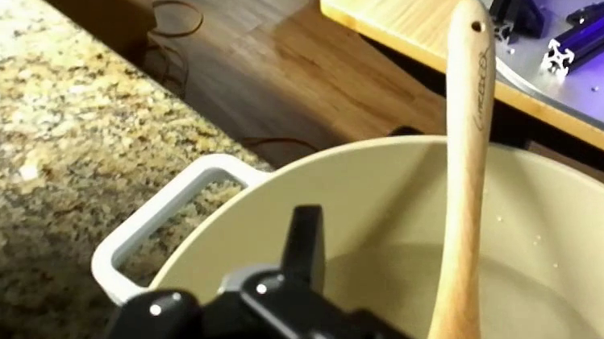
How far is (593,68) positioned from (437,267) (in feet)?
0.948

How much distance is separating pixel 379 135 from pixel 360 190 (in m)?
1.365

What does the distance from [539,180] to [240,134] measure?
1404 millimetres

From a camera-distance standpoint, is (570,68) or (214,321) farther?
(570,68)

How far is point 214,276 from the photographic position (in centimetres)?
25.8

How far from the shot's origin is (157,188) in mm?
477

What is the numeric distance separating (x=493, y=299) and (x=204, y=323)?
9.80 inches

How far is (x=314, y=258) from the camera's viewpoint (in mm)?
130

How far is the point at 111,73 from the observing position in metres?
0.557

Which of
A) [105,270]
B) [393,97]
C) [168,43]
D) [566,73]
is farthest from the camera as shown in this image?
[168,43]

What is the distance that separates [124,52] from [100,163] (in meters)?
1.358

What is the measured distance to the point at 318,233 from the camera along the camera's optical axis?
0.460ft

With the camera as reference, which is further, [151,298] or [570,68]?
[570,68]

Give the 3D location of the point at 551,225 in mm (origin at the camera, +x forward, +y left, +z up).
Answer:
(289, -128, -29)

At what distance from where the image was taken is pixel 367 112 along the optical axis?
1.687 meters

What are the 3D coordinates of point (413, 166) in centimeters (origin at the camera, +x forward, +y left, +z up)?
(28.7, -5.5, 0.2)

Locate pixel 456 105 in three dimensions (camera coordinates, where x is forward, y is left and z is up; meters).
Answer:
(0.248, -0.066, 0.027)

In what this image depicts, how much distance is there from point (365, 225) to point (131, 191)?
0.238 m

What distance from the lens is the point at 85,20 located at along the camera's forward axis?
159.7 cm

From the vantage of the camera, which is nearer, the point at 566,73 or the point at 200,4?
the point at 566,73

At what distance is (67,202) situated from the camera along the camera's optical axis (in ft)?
1.545

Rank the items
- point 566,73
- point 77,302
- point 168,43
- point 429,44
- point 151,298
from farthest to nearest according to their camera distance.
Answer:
point 168,43 > point 429,44 > point 566,73 > point 77,302 > point 151,298

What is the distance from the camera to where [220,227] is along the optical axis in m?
0.260
